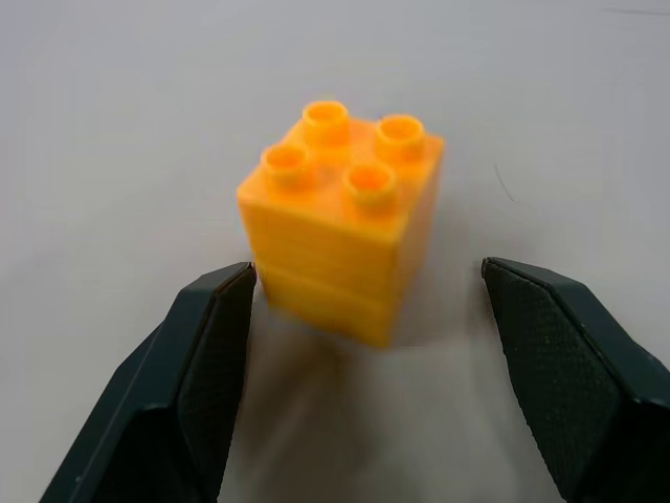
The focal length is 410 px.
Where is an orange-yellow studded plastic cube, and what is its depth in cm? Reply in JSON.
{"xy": [336, 201], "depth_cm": 7.6}
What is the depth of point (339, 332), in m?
0.097
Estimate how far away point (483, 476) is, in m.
0.080
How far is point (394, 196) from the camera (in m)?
0.073
